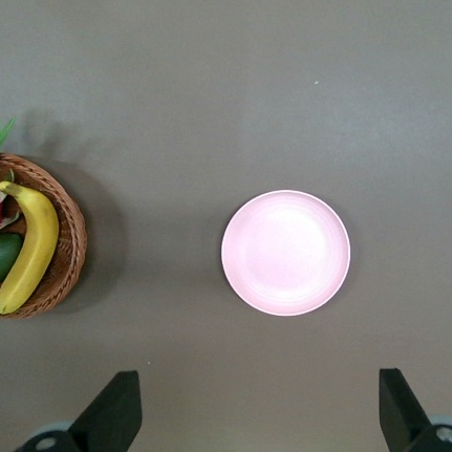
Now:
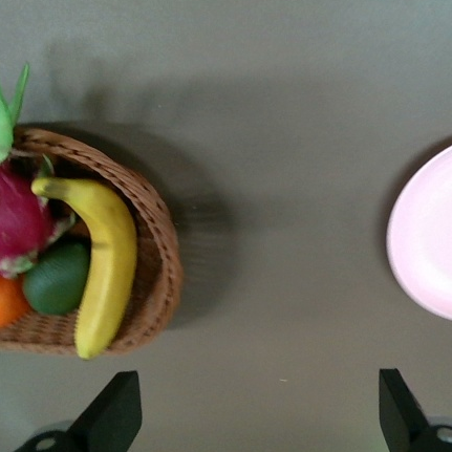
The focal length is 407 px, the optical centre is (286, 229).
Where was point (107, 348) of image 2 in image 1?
[17, 310]
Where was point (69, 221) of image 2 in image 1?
[14, 218]
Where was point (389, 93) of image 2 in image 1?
[227, 165]
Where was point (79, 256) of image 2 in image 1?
[14, 241]
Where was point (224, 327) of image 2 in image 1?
[109, 314]
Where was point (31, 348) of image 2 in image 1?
out of view
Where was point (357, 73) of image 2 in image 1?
[210, 152]
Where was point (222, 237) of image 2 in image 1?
[118, 244]
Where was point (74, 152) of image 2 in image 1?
[30, 170]
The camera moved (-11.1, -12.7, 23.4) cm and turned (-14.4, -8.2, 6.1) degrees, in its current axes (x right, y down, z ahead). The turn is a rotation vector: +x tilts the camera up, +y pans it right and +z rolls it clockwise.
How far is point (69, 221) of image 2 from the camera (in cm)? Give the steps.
In image 1: (14, 218)
Lens distortion: small
Without the rotation = (14, 218) rotated by (14.4, 8.2, -6.1) degrees = (80, 143)
Parallax in y = 143 − 221 = -78 px
Pixels from centre = 143 − 229 = -86 px
Depth = (focal length × move down − pixels from centre × move ahead) / parallax = (407 × (-12.7) − (-86) × 23.4) / (-78) = (-5168.9 − (-2012.4)) / (-78) = -3156.5 / (-78) = 40.5 cm
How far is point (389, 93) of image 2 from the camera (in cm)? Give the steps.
In image 1: (227, 165)
Lens distortion: small
Without the rotation = (227, 165) rotated by (14.4, 8.2, -6.1) degrees = (271, 59)
Parallax in x = 271 − 389 = -118 px
Pixels from centre = 271 − 286 = -15 px
Depth = (focal length × move right − pixels from centre × move ahead) / parallax = (407 × (-11.1) − (-15) × 23.4) / (-118) = (-4517.7 − (-351)) / (-118) = -4166.7 / (-118) = 35.3 cm
